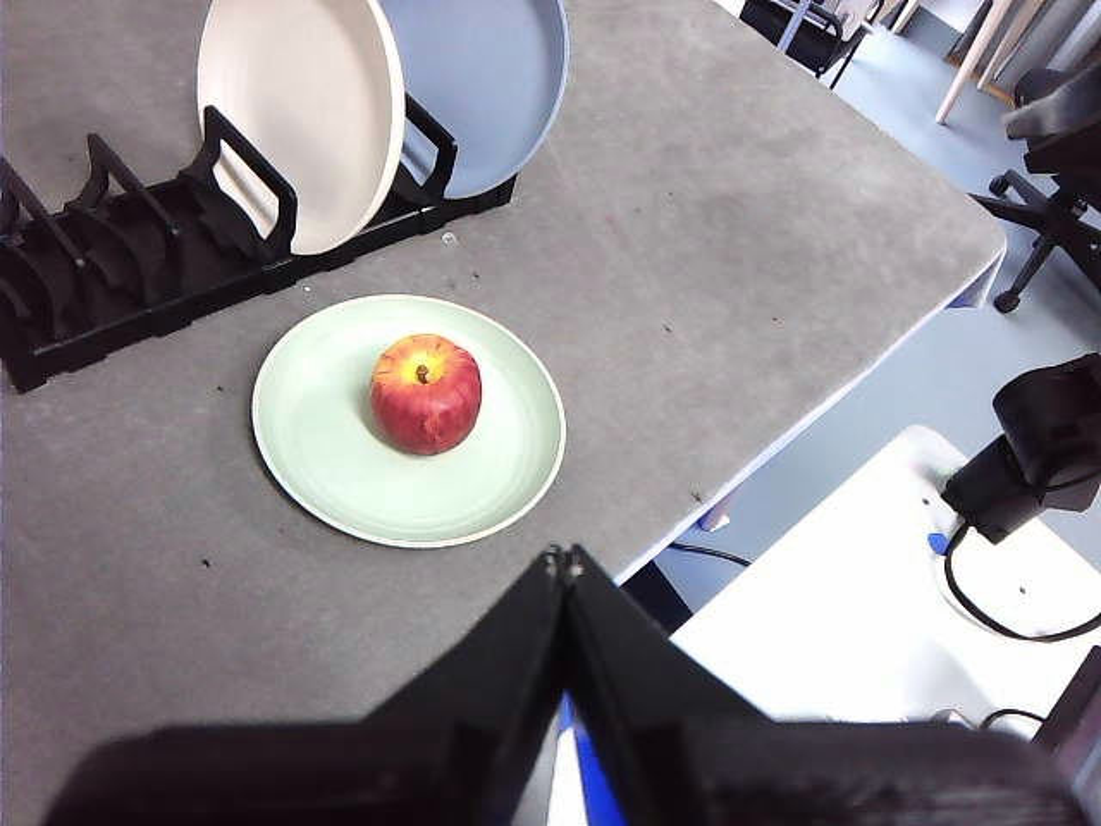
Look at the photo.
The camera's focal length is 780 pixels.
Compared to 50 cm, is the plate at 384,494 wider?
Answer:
no
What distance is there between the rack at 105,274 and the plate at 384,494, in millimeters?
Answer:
About 230 mm, straight-line.
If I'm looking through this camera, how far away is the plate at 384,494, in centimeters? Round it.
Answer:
Depth: 49 cm.
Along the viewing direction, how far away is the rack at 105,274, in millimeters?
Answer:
About 504 mm.
